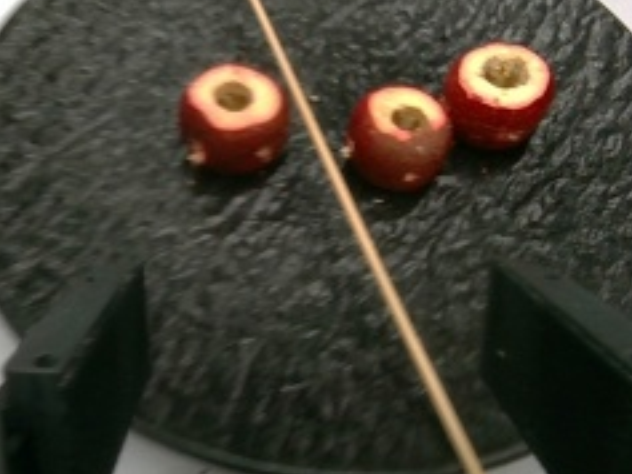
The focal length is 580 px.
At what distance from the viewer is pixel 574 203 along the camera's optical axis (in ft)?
0.56

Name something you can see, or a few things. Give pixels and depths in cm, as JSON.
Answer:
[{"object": "black plate", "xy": [92, 94], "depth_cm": 17.2}, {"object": "skewer", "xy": [382, 278], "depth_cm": 15.4}]

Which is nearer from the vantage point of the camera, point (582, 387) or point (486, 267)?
point (582, 387)

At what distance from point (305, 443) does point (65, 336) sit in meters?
0.07

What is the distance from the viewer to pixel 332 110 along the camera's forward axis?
188mm

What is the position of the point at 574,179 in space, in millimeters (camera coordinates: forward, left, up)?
(176, -74, 16)

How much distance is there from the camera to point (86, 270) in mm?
138

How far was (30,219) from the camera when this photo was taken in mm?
142

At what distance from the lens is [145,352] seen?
0.10 metres

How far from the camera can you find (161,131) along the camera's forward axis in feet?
0.56

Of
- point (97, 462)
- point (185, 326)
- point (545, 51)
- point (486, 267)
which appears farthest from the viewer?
point (545, 51)

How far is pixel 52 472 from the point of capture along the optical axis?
6.4cm

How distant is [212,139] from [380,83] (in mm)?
68

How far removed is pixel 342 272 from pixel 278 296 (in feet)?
0.06

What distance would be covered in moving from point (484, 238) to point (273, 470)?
0.09 metres

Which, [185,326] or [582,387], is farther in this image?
[185,326]

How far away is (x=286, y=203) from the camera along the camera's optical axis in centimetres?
16.6

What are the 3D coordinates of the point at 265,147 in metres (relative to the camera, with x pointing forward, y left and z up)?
(0.162, 0.014, 0.025)
